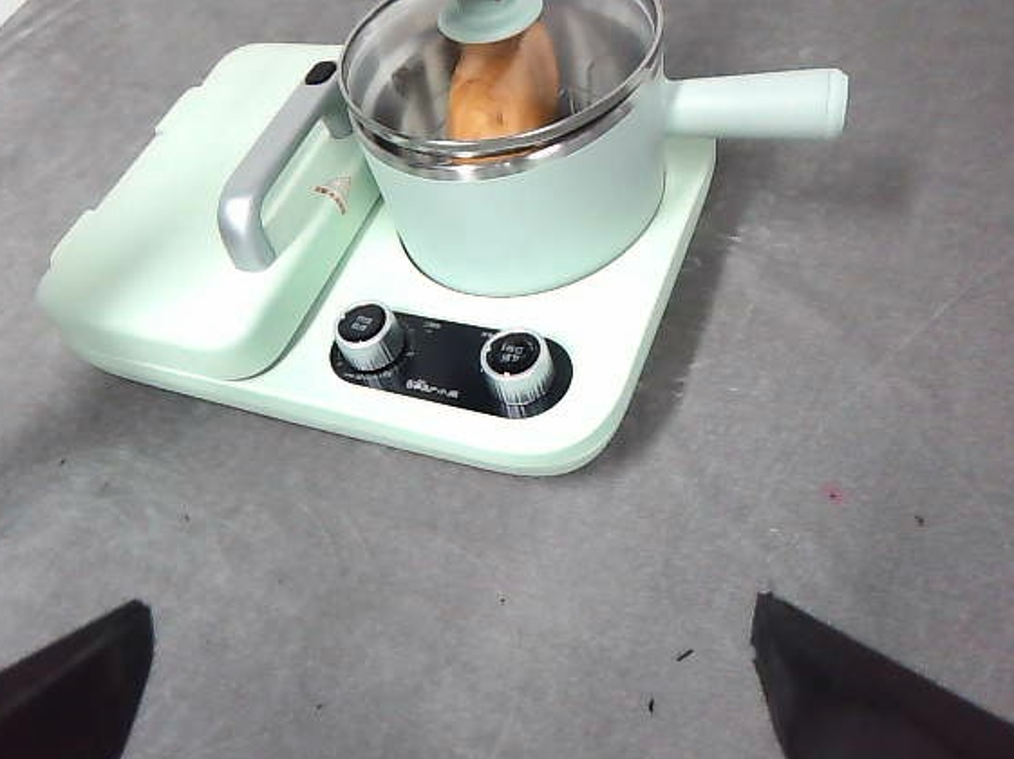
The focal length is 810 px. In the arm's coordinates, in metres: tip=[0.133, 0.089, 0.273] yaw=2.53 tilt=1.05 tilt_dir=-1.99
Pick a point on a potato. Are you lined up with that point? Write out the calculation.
Potato: at (496, 85)
Where the gripper would land if lowered vertically: below the picture
Error right in the picture ≈ -0.011 m
Error up in the picture ≈ 0.319 m
Picture right, in the arm's axes = (cos(yaw), sin(yaw)) = (cos(2.53), sin(2.53)) = (-0.819, 0.574)
Picture up, in the arm's axes = (-sin(yaw), cos(yaw)) = (-0.574, -0.819)
Move = error right × picture right + error up × picture up = -0.011 × (-0.819, 0.574) + 0.319 × (-0.574, -0.819) = (-0.174, -0.268) m
New position = tip + move = (0.133, 0.089) + (-0.174, -0.268) = (-0.041, -0.179) m
Length of the move = √((-0.174)² + (-0.268)²) = 0.320 m
Lined up (within 0.02 m)? 0.320 ≥ 0.02, so no
